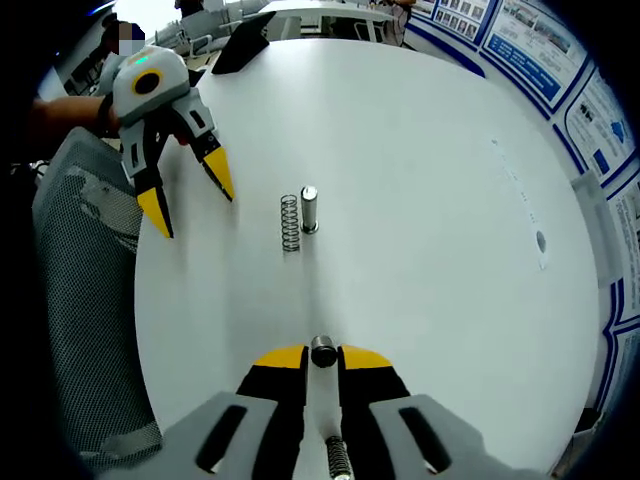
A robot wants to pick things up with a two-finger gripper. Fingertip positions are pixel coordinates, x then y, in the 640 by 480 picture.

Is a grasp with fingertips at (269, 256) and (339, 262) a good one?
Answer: No

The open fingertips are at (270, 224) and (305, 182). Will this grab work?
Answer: No

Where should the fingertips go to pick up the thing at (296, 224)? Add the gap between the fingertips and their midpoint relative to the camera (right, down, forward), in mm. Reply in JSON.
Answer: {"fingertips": [[289, 188], [318, 246]], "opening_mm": 60, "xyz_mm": [-17, -26, 173]}

